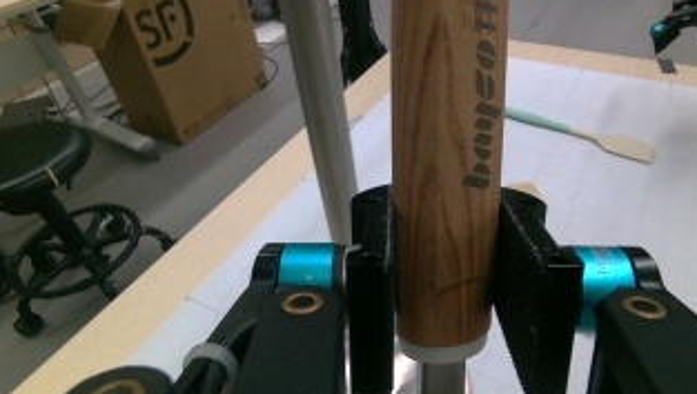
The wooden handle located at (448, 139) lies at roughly 83 mm from the camera.
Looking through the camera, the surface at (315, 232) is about 537 mm away.
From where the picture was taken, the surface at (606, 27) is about 2132 mm away.
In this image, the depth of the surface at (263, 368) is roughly 57 mm.
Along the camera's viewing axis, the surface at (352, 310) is 77 mm out.
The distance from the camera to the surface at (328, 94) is 202 mm.
